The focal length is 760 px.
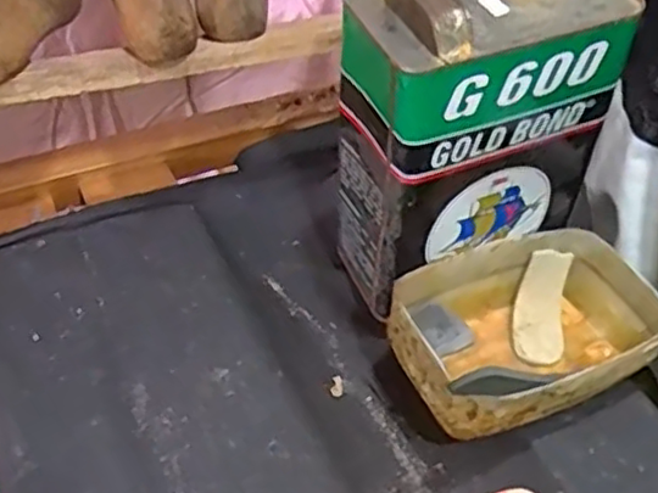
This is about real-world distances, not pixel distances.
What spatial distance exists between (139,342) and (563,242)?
341 millimetres

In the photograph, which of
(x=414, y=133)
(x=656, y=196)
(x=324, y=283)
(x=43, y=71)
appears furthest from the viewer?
(x=656, y=196)

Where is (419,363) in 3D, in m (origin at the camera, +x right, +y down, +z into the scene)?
(0.062, 0.081, 0.527)

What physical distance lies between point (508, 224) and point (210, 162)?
327 mm

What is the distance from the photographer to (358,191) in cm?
59.1

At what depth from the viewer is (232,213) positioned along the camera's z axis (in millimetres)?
715

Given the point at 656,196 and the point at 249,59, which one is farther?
the point at 656,196

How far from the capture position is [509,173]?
0.553 meters

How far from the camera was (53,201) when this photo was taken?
0.715 meters

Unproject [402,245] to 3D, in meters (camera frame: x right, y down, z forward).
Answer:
(0.052, 0.000, 0.557)

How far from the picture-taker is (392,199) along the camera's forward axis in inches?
21.09

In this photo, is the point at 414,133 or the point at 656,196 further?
the point at 656,196

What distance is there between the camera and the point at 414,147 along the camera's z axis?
1.627 ft

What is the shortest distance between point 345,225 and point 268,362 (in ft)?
0.421

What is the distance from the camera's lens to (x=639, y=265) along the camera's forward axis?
82.4 cm

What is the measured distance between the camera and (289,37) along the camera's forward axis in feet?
1.962

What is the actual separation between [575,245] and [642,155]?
8.72 inches

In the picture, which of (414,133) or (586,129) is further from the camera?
(586,129)

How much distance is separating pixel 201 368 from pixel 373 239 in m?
0.164

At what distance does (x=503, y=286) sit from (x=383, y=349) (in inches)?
4.37

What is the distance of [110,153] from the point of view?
740mm

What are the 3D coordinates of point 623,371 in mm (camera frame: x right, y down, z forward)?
(198, 86, 530)

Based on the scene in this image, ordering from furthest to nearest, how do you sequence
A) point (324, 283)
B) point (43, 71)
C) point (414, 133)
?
point (324, 283) → point (43, 71) → point (414, 133)
